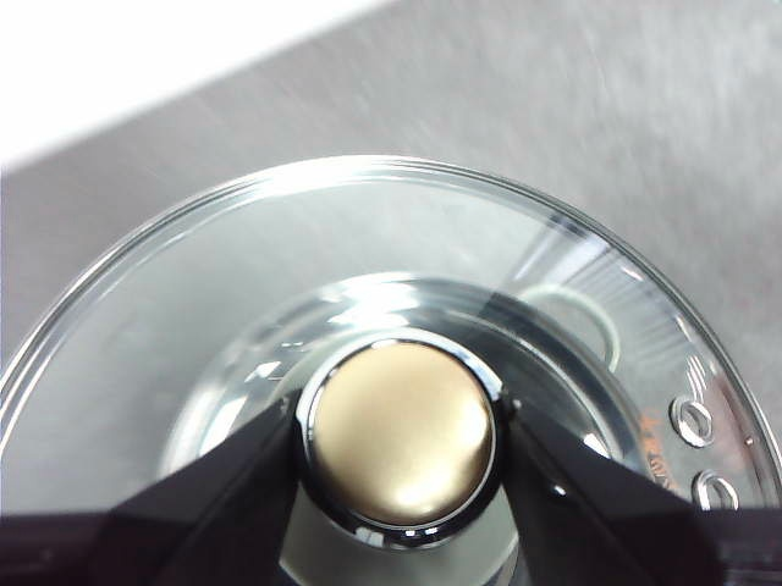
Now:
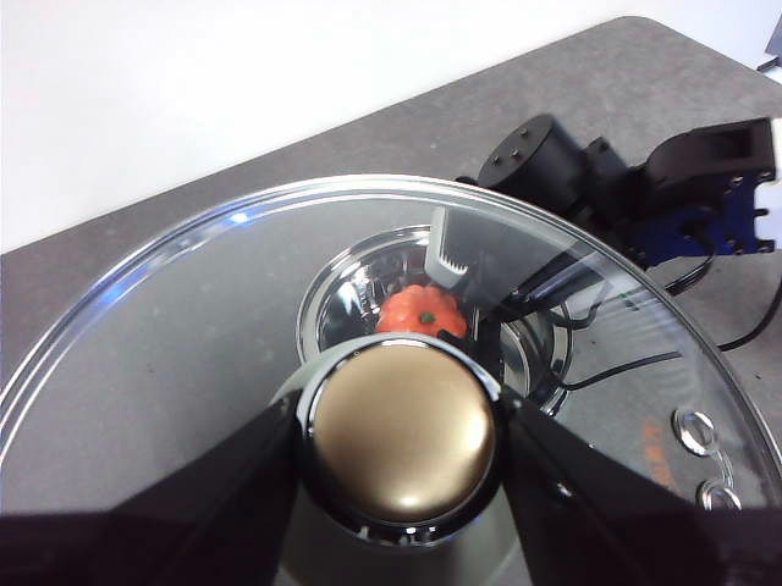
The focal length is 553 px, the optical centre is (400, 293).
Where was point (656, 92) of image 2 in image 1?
[646, 18]
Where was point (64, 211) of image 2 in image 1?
out of view
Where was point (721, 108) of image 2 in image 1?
[728, 40]
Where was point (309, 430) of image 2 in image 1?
moved
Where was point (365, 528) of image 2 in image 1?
moved
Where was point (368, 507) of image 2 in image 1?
moved
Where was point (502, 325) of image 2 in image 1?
out of view
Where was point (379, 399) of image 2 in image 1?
moved
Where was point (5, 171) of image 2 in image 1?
out of view
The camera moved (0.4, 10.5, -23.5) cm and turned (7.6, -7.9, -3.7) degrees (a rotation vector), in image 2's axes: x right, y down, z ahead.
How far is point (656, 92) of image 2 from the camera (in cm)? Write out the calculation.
Same point in image 1: (646, 18)
Lens distortion: small
Without the rotation = (646, 18) rotated by (-7.6, 7.9, 3.7) degrees = (743, 107)
Disparity in x = 743 − 656 = 87 px
Pixels from centre = 743 − 400 = 343 px
Depth = (focal length × move right − pixels from centre × move ahead) ÷ disparity = (553 × 0.4 − 343 × (-23.5)) ÷ 87 = (221.2 − (-8060.5)) ÷ 87 = 8281.7 ÷ 87 = 95.2 cm
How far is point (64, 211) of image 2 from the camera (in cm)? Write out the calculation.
Same point in image 1: out of view, so can't triangulate
Estimated depth ≈ 74.6 cm
